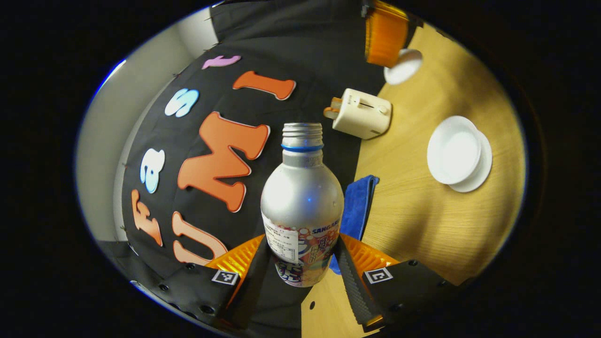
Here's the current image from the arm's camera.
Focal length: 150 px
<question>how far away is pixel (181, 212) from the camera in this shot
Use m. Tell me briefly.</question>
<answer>About 0.451 m from the camera.</answer>
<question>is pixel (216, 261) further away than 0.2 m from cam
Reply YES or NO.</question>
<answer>NO</answer>
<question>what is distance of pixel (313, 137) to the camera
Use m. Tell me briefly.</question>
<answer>Looks like 0.088 m.</answer>
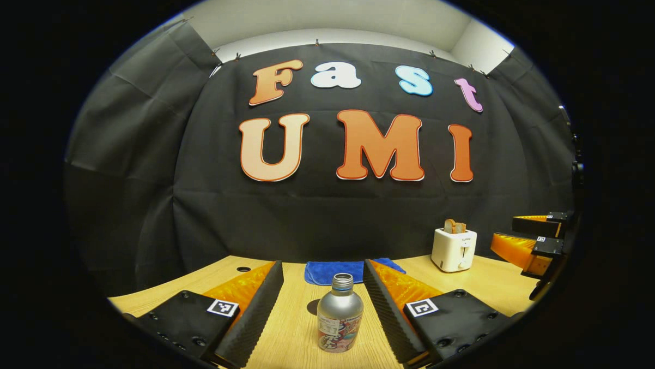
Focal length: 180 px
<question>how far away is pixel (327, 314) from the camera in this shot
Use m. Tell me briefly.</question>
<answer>About 0.172 m from the camera.</answer>
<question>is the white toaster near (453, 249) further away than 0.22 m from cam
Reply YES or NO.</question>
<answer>YES</answer>
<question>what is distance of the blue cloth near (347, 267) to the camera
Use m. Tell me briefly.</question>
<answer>Looks like 0.547 m.</answer>
